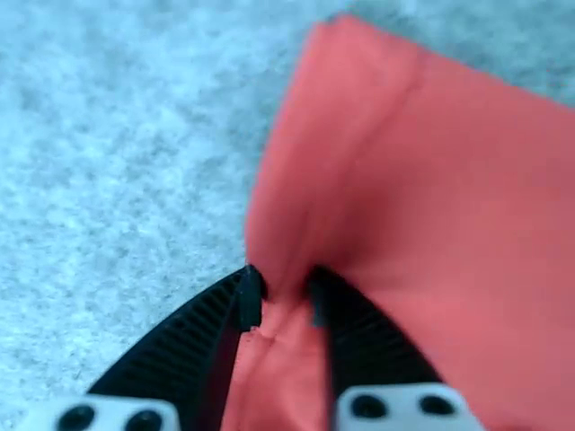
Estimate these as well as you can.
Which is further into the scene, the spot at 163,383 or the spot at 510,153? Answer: the spot at 510,153
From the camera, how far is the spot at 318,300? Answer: 11.3 cm
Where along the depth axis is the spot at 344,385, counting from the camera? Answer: 8.1 cm
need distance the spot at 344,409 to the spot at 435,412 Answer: 1.8 cm
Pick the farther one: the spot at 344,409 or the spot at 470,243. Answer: the spot at 470,243
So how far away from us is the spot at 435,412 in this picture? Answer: 7.7 cm
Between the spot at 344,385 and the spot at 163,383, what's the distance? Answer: 3.6 cm
